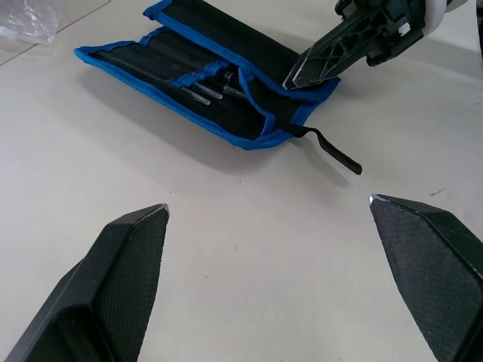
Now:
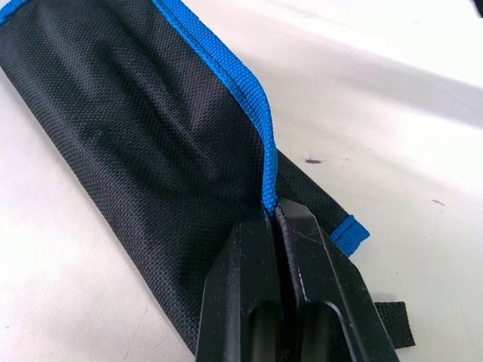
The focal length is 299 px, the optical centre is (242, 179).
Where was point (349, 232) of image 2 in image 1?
[315, 96]
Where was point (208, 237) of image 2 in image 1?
[258, 93]
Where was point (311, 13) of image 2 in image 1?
out of view
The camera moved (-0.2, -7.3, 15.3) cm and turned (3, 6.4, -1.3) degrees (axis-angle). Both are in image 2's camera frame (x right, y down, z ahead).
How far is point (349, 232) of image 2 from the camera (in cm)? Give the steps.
Same point in image 1: (315, 96)
Lens distortion: small
With the camera's turn undone = (315, 96) rotated by (-3, -6.4, 1.3) degrees = (281, 115)
Shift in y = 115 - 232 = -117 px
Pixels from centre = 115 - 179 = -64 px
Depth = (focal length * move down - pixels from centre * move ahead) / shift = (299 * (-7.3) - (-64) * 15.3) / (-117) = (-2182.7 - (-979.2)) / (-117) = -1203.5 / (-117) = 10.3 cm
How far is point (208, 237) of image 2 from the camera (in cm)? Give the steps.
Same point in image 1: (258, 93)
Lens distortion: small
With the camera's turn undone = (258, 93) rotated by (-3, -6.4, 1.3) degrees = (226, 110)
Shift in y = 110 - 237 = -127 px
Pixels from centre = 110 - 179 = -69 px
Depth = (focal length * move down - pixels from centre * move ahead) / shift = (299 * (-7.3) - (-69) * 15.3) / (-127) = (-2182.7 - (-1055.7)) / (-127) = -1127 / (-127) = 8.9 cm
